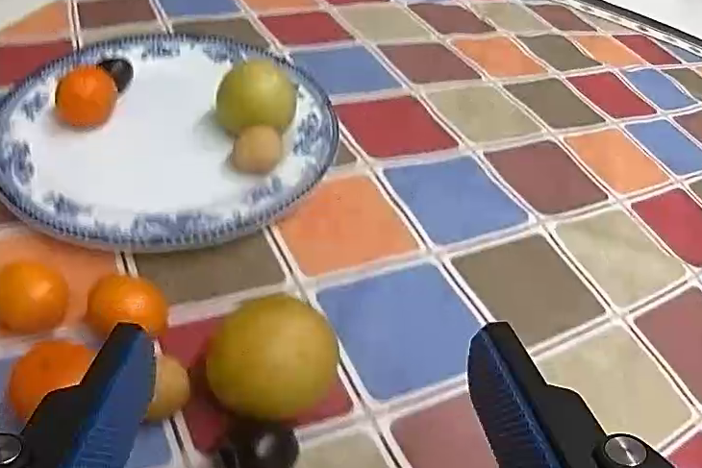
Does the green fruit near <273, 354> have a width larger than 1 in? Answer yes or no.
Yes.
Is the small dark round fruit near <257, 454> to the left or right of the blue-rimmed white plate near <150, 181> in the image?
Right.
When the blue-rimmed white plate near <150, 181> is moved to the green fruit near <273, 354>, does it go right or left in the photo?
Right.
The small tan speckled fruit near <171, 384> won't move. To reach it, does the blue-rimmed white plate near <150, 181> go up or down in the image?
Down.
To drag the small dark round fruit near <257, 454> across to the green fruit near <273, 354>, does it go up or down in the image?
Up.
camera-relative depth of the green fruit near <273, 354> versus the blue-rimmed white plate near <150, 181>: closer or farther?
Closer.
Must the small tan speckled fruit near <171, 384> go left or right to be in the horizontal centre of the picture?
Right.
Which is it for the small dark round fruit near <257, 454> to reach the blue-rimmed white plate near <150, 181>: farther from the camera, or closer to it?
Farther.
